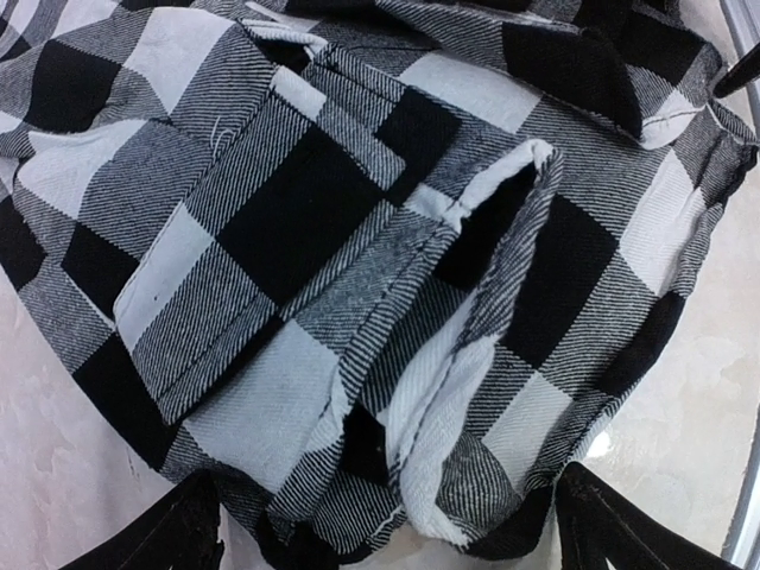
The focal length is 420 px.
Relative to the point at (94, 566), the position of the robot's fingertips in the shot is higher.
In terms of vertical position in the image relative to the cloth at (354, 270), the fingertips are further down.
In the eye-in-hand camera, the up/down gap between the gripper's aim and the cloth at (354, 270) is 4.9 centimetres up.
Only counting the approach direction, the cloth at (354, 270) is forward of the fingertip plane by 2.3 centimetres.
